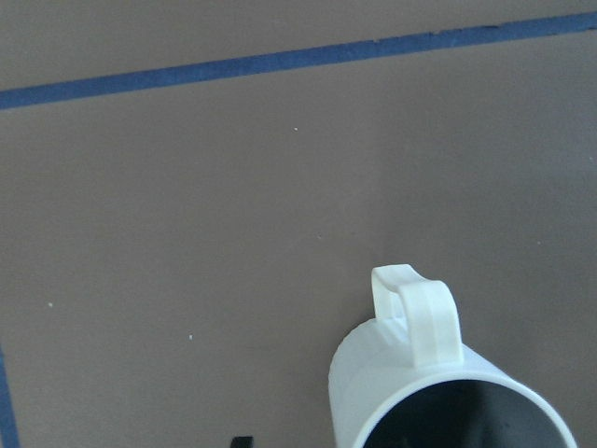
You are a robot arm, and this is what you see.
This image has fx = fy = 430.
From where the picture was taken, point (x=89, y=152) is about 25.2 cm away.
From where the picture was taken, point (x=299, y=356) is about 25.8 cm away.
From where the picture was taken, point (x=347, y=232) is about 25.5 cm away.
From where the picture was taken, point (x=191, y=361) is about 25.9 cm away.
